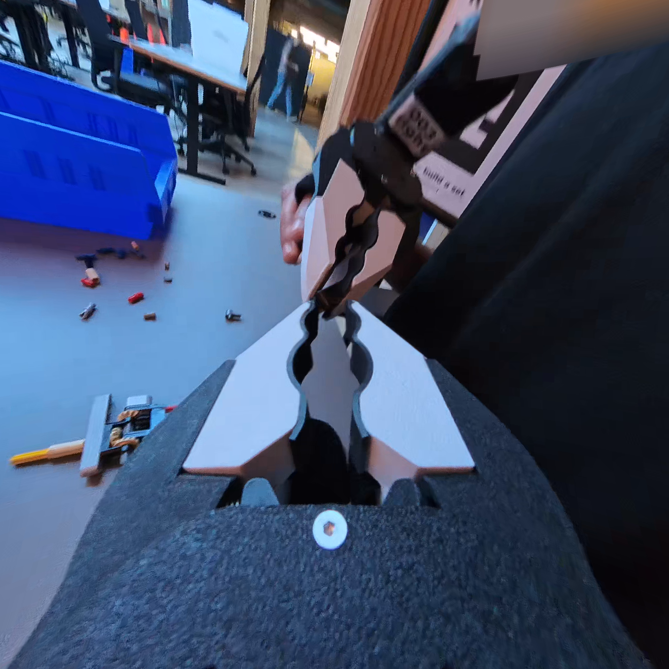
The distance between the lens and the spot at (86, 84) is 334 centimetres.
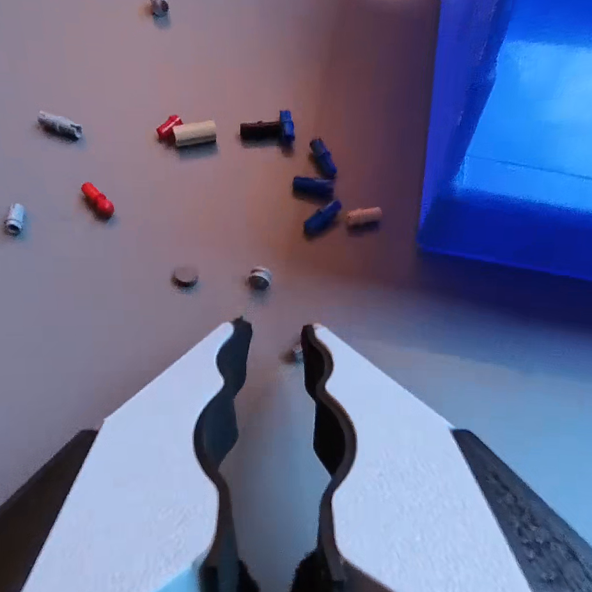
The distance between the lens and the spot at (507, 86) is 25 centimetres.
